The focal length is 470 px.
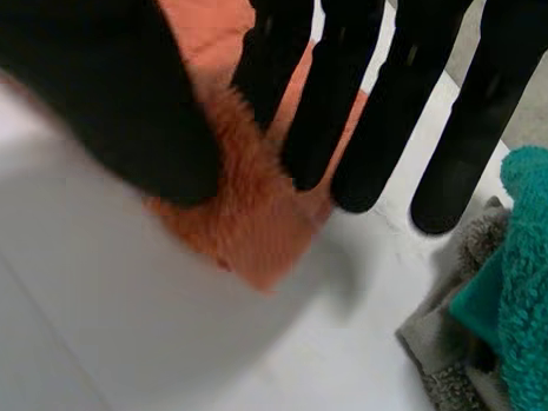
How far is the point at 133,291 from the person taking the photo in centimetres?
11.5

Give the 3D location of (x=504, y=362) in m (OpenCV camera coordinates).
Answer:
(0.065, 0.044, 0.126)

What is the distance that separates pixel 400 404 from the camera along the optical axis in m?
0.150

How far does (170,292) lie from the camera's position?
0.398ft

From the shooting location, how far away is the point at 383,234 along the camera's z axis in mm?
209

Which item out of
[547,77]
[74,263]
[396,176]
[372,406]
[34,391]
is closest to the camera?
[34,391]

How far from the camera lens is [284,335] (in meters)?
0.137

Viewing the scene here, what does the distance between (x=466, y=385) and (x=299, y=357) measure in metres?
0.063

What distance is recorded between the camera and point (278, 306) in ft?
0.468

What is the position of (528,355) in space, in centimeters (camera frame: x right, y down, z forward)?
(6.8, 4.0, 11.9)

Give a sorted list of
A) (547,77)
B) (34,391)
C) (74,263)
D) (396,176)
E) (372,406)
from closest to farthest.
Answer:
(34,391) → (74,263) → (372,406) → (396,176) → (547,77)

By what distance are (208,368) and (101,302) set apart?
0.100 feet

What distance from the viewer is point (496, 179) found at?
1.324ft

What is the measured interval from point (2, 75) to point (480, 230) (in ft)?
0.588

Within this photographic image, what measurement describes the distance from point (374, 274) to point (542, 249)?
0.067 meters

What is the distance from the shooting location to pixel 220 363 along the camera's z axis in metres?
0.118

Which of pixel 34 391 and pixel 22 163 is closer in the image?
pixel 34 391

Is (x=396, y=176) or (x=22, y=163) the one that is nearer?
(x=22, y=163)

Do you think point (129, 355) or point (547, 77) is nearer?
point (129, 355)

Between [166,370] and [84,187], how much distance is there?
0.053 m

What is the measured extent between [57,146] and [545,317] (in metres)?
0.137

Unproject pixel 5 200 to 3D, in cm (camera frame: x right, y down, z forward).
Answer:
(-6.2, -0.1, 10.8)

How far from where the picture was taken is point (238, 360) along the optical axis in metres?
0.122
